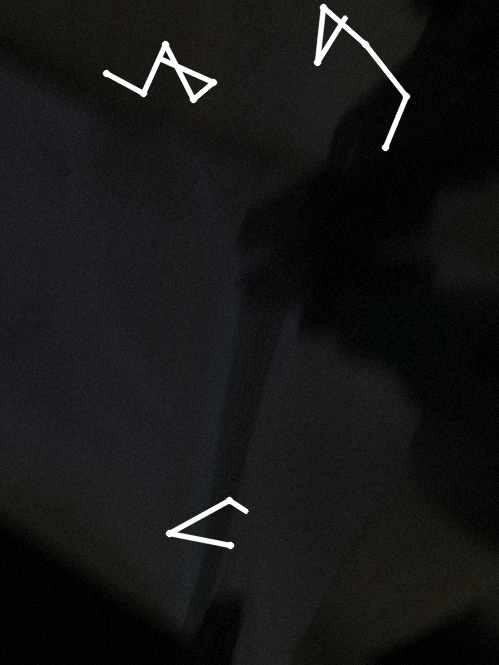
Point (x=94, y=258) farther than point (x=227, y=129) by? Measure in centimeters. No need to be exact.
3
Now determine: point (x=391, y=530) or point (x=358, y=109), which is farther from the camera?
point (x=391, y=530)
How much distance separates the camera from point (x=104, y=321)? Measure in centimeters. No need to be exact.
21
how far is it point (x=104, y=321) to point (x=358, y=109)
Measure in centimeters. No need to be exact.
17
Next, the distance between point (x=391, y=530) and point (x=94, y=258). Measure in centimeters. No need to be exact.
21
